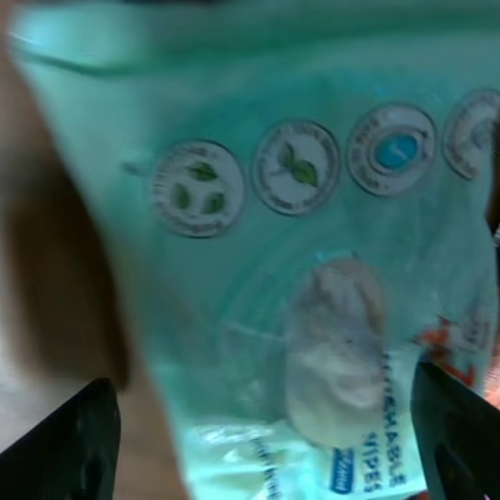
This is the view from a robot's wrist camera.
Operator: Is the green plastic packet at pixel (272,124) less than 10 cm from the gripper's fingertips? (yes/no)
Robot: Yes
